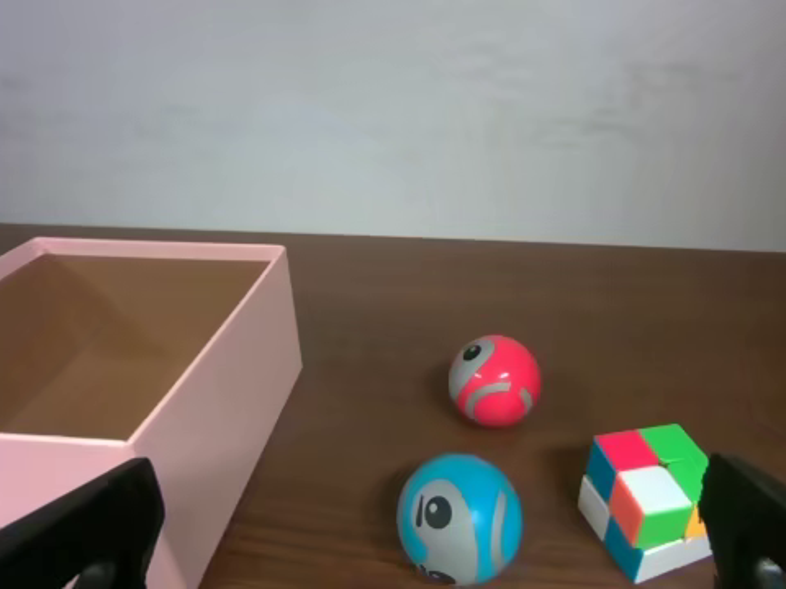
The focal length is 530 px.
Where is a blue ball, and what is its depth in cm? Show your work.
Position in the image: (460, 522)
Edge pixels: (398, 520), (521, 520)
Span in the image = 521 - 398 = 123 px
Physical span ≈ 5.6 cm
Depth = focal length × physical span / span in the image = 530 × 5.6 / 123 = 24.1 cm
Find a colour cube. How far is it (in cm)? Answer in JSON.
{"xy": [645, 467], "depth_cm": 25.9}
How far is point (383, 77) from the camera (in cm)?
56.2
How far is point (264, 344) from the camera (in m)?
0.330
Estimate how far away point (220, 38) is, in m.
0.560
